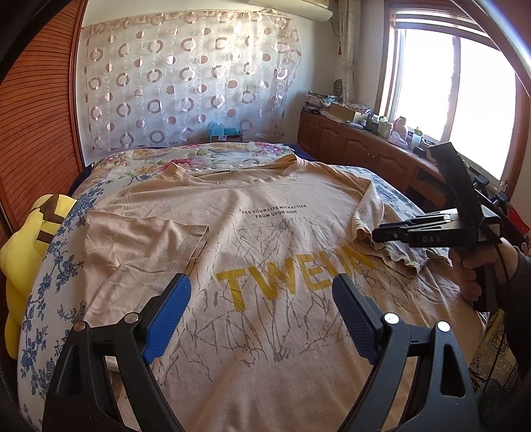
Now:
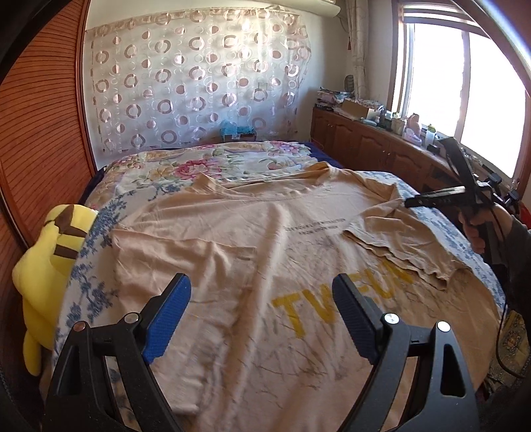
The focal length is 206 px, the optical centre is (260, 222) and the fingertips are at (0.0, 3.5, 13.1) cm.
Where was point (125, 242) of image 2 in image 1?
[96, 220]
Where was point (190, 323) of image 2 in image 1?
[137, 289]
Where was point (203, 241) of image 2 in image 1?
[162, 219]
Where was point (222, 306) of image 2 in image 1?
[168, 276]
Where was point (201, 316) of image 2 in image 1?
[148, 283]
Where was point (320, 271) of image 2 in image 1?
[270, 251]
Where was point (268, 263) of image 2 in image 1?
[216, 239]
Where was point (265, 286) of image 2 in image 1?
[210, 260]
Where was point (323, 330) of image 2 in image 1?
[264, 306]
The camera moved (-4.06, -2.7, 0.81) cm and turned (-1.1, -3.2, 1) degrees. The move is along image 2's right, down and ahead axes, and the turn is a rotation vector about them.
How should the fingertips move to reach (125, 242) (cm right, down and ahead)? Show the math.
Match in image 1: (96, 220)
Lens distortion: too large to triangulate
Estimated depth ≈ 21.0 cm
Right of the camera ≈ -16.4 cm
Down from the camera ≈ 2.4 cm
Offset = (right, down, depth) − fingertips = (-16.4, 2.4, 21.0) − (0.0, 3.5, 13.1) = (-16.4, -1.1, 7.9) cm
If I closed now, would that point be between the fingertips? no
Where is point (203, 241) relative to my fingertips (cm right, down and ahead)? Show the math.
Match in image 1: (162, 219)
Lens distortion: too large to triangulate
Estimated depth ≈ 22.3 cm
Right of the camera ≈ -6.4 cm
Down from the camera ≈ 2.0 cm
Offset = (right, down, depth) − fingertips = (-6.4, 2.0, 22.3) − (0.0, 3.5, 13.1) = (-6.4, -1.5, 9.2) cm
If I closed now, would that point be between the fingertips? no
